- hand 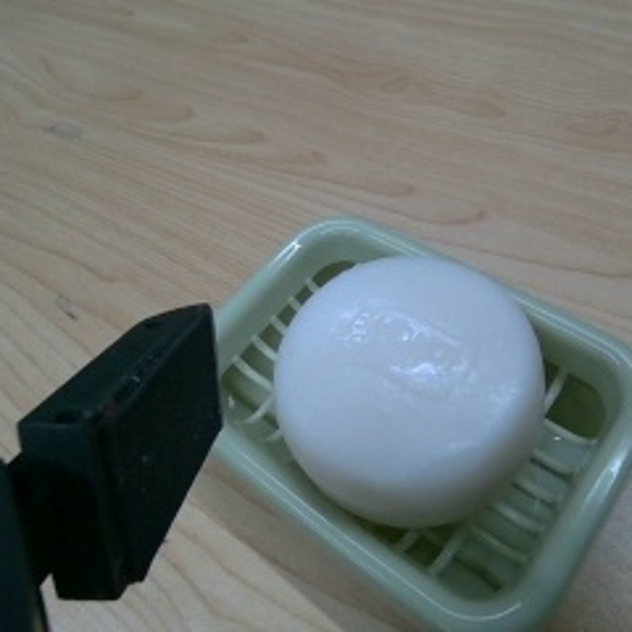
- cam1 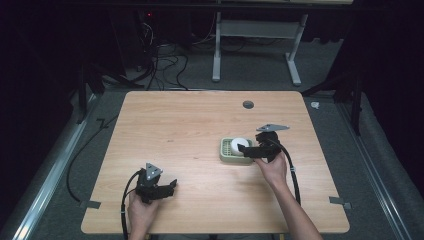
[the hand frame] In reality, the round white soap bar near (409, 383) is 6.3 centimeters wide.
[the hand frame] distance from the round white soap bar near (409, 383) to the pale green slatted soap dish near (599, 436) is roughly 5.4 centimeters
